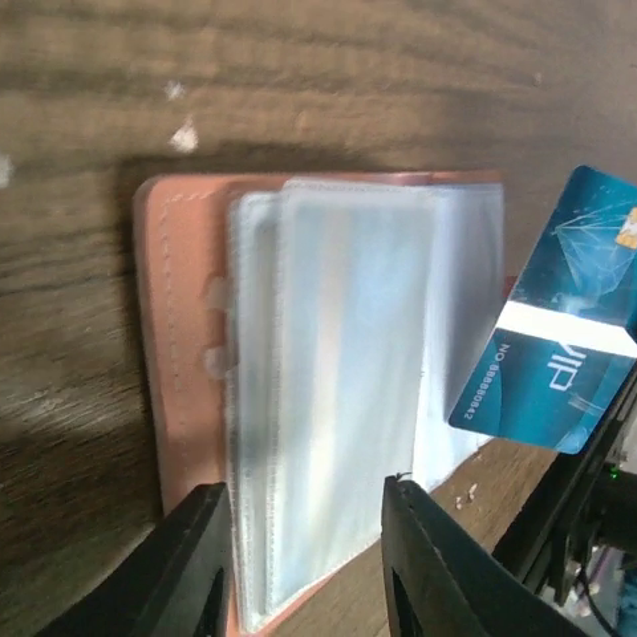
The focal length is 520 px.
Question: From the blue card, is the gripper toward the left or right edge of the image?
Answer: Left

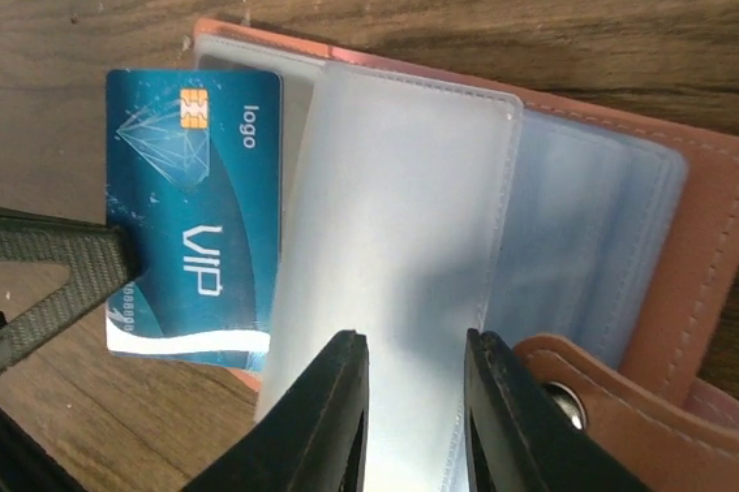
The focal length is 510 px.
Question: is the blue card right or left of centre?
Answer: Left

